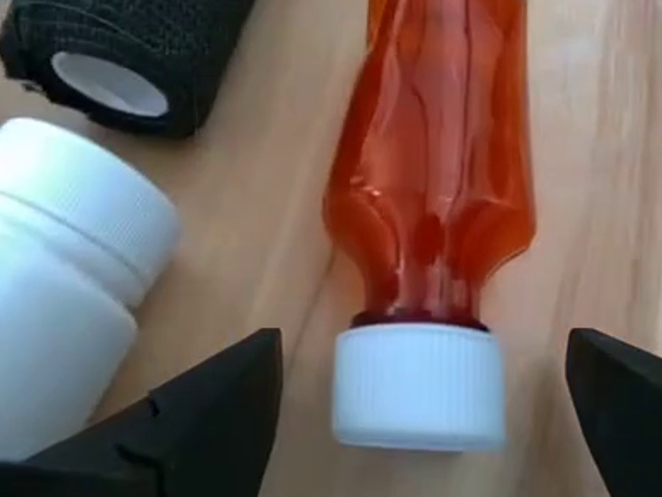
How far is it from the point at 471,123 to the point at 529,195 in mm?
19

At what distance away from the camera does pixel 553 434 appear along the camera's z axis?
0.350ft

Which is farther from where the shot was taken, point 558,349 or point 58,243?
point 558,349

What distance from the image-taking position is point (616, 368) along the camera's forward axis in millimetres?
84

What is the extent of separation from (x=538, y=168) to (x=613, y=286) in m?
0.034

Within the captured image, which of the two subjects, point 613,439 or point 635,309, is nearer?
point 613,439

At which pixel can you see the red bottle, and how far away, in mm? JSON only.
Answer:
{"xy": [430, 202], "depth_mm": 99}

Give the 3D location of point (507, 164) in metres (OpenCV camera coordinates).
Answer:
(0.034, -0.016, 0.104)

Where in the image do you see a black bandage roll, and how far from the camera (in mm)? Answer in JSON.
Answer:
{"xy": [137, 23], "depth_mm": 114}

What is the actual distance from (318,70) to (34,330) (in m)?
0.094

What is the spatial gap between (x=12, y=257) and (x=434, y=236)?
68mm

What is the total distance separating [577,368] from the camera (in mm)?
98

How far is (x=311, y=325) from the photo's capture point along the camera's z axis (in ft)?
0.384

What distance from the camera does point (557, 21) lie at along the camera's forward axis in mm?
157

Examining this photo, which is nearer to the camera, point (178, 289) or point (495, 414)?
point (495, 414)

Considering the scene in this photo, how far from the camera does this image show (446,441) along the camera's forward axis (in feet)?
0.281

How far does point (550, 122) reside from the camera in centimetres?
14.1

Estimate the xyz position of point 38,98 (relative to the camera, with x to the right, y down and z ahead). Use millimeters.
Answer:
(-73, -38, 143)

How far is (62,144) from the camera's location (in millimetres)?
96
